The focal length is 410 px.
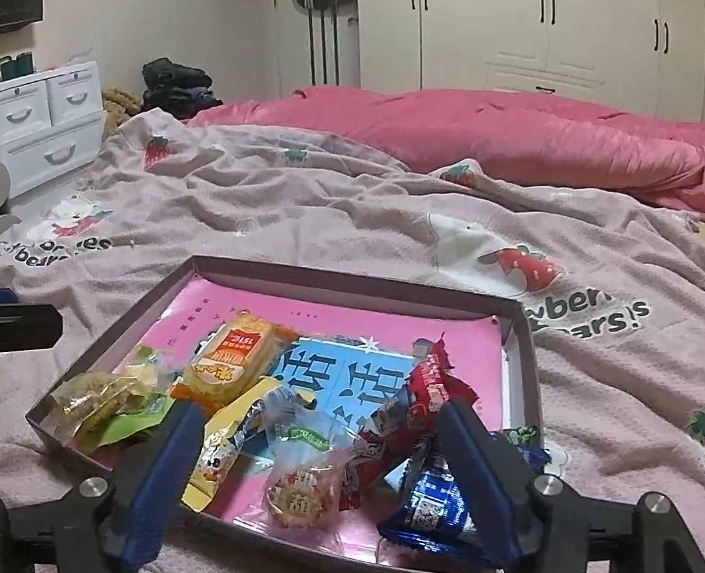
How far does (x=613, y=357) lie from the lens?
10.09 inches

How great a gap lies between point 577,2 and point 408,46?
114.9cm

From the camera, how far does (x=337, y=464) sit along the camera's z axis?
0.176 metres

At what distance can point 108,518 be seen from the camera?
0.062 metres

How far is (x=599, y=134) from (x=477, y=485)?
0.826 m

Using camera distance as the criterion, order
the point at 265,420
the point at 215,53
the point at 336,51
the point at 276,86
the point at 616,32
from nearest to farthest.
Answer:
the point at 265,420 → the point at 616,32 → the point at 215,53 → the point at 336,51 → the point at 276,86

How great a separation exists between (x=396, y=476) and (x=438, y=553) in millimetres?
75

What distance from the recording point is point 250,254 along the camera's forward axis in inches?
16.54

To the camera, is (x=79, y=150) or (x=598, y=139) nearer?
(x=598, y=139)

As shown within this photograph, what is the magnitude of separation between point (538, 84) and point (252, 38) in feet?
7.177

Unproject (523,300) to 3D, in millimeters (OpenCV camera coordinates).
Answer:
(158, 12, 353)

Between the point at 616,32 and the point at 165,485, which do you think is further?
the point at 616,32

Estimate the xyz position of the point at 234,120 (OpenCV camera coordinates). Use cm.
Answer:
(-27.4, -39.7, 88.5)

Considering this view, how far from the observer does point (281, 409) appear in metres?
0.232

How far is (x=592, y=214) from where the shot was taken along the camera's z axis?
473 mm

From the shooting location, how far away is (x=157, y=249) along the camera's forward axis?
0.410 m

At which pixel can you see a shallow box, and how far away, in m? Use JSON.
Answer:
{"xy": [525, 357], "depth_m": 0.269}

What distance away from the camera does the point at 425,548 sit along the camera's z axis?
5.44 inches
